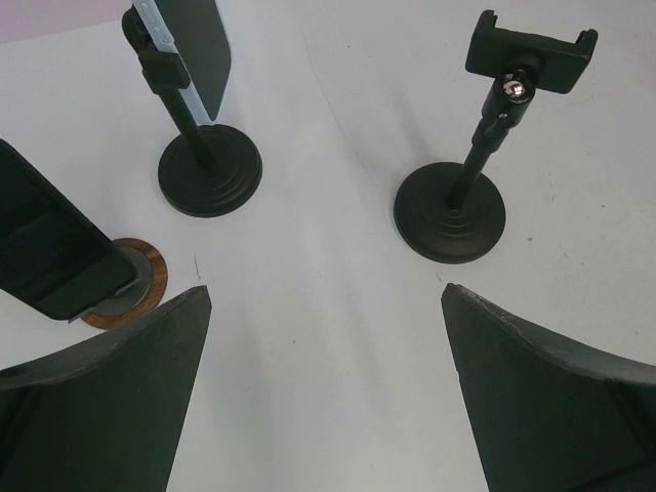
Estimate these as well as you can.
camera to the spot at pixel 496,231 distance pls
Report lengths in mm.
398 mm

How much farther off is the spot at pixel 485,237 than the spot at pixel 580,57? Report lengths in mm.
152 mm

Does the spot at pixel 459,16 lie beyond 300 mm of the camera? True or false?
true

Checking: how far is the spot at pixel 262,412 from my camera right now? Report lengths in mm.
346 mm

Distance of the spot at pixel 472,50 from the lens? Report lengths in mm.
267 mm

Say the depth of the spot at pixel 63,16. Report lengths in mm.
508 mm

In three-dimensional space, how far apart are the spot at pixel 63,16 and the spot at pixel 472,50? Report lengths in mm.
527 mm

